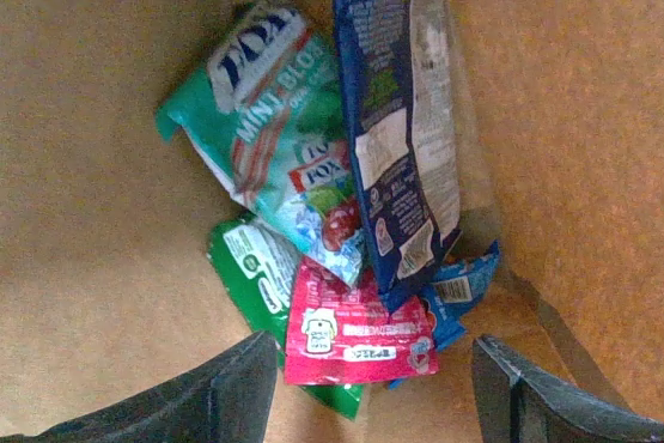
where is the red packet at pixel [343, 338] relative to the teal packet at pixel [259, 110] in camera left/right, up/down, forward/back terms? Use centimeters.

3.9 right, 11.7 down, 3.7 forward

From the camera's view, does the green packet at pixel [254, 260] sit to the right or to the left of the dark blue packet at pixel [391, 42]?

left

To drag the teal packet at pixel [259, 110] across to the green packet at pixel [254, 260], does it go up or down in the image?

down

